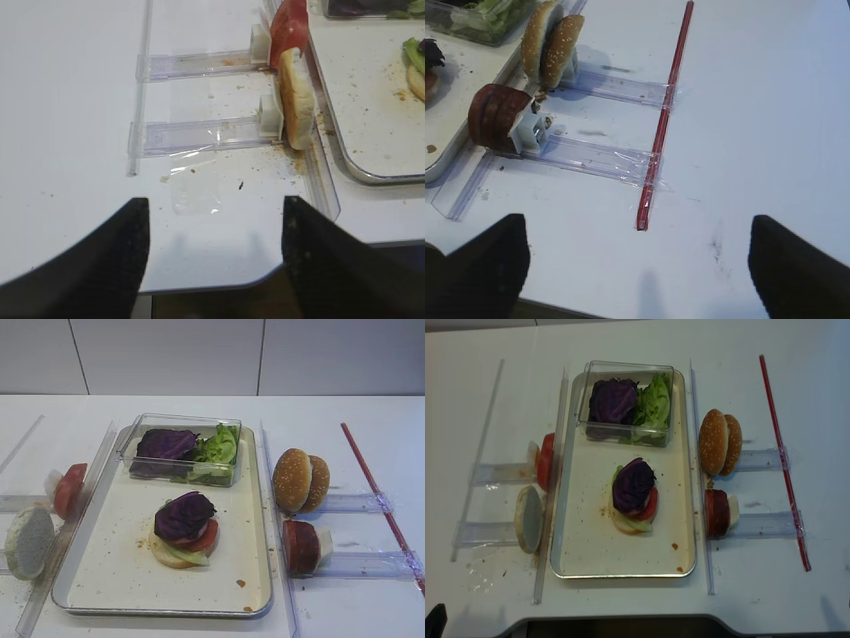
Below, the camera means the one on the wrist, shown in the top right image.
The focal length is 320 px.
Prompt: Tell me how far into the scene point <632, 258> sits, measured from the camera.
Response: 283 mm.

Prompt: Could you estimate how far the patty at pixel <495, 116> is from the camera?
Response: 295 mm.

Prompt: Find the depth of point <781, 175>.
Response: 342 mm.

Prompt: Which is farther away in this picture, point <744, 158> or point <738, 272>?
Response: Point <744, 158>.

Prompt: Give the depth of point <598, 297> relative to the camera.
Response: 263 mm.

Prompt: Checking: how far is point <781, 175> from the patty at pixel <495, 116>?
Response: 289 mm.

